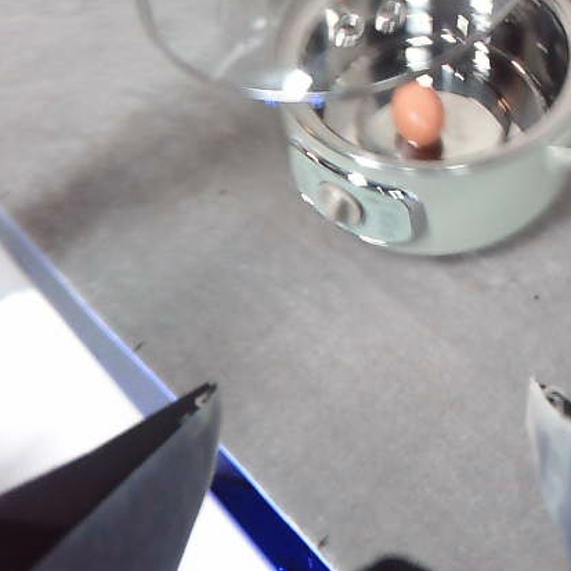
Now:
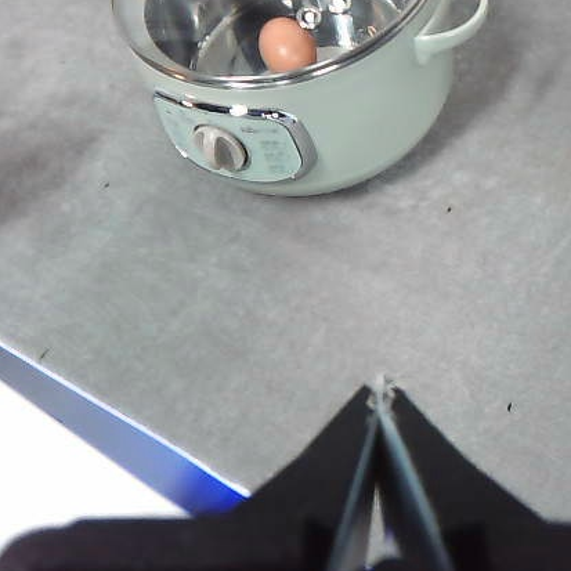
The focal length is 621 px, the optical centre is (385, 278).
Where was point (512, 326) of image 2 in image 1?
out of view
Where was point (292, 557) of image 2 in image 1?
on the gripper
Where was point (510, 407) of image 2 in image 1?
hidden
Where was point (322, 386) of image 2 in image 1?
[383, 444]
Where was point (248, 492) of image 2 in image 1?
[298, 528]
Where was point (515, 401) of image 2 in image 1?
hidden
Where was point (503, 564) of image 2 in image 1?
on the gripper
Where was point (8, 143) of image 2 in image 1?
[139, 126]
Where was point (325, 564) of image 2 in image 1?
on the gripper
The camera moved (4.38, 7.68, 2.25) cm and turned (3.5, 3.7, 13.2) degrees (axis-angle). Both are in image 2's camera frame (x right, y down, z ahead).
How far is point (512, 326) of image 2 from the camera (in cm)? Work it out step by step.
Same point in image 1: out of view, so can't triangulate
Depth ≈ 43.6 cm
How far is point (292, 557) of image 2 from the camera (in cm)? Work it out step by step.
Same point in image 1: it moves with the camera, so can't triangulate
Depth ≈ 5.3 cm
